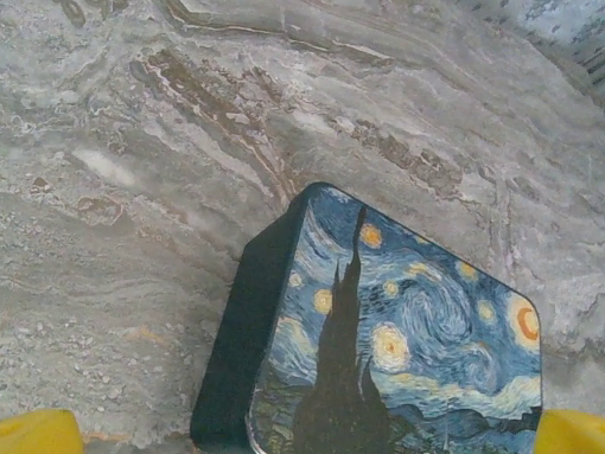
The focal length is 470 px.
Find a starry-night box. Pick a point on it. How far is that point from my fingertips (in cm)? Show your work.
Where the fingertips would meet: at (306, 436), depth ≈ 9.3 cm
Starry-night box: at (389, 356), depth ≈ 21.3 cm
Forward = object depth − fingertip depth = 21.3 − 9.3 = 12.0 cm
Right of the fingertips ≈ 4.0 cm
Down from the fingertips ≈ 0.8 cm
Distance = √(forward² + right² + down²) = √(12.0² + 4.0² + 0.8²) = 12.7 cm
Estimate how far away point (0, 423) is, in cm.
8.4
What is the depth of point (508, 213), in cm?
44.2
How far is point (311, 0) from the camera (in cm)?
39.0
